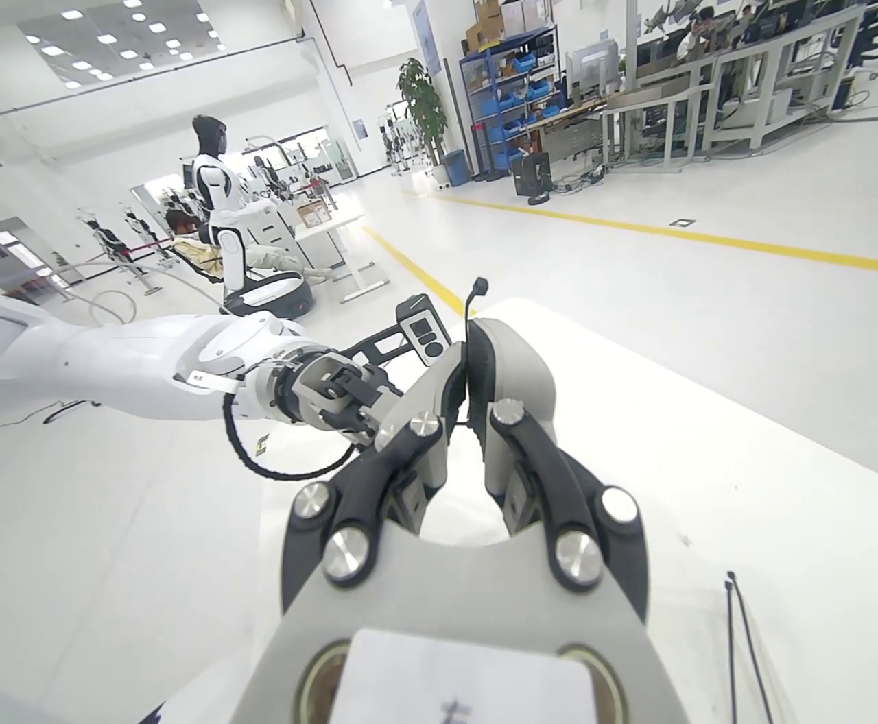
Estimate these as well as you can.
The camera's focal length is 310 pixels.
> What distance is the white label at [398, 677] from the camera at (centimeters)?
about 4.5 cm
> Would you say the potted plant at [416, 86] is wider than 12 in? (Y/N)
Y
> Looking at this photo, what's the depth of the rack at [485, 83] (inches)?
about 162.7 in
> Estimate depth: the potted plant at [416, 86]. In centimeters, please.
about 453.7 cm
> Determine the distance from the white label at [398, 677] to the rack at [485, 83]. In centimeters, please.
about 538.9 cm
